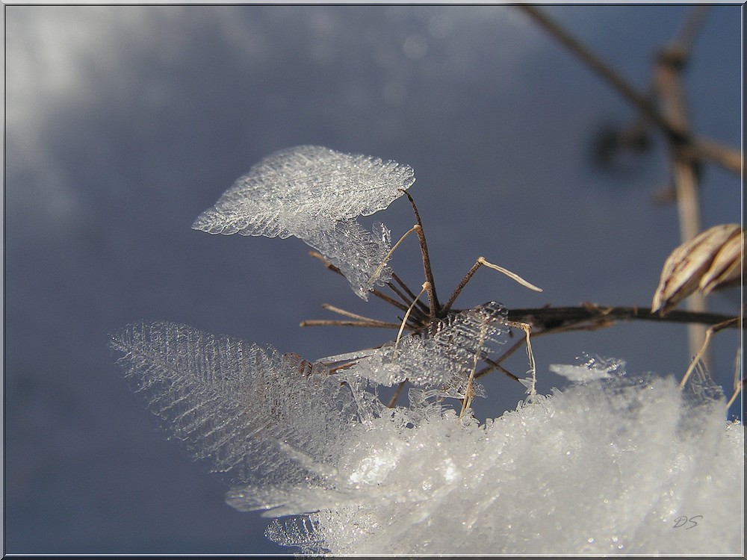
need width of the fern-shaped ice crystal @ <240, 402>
About 9 mm
